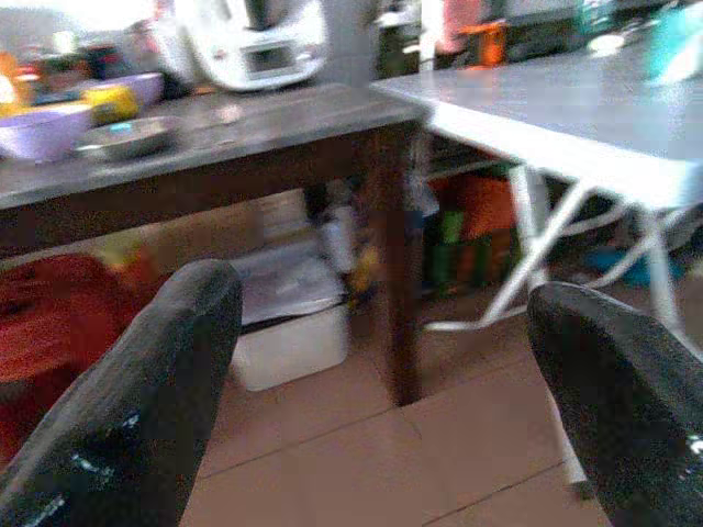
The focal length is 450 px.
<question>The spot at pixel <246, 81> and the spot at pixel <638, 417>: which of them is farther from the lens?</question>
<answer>spot at pixel <246, 81></answer>
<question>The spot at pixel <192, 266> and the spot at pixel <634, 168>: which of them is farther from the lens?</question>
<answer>spot at pixel <634, 168></answer>
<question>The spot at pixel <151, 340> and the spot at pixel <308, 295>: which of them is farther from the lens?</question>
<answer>spot at pixel <308, 295></answer>
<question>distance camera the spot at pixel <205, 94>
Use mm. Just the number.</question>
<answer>975</answer>
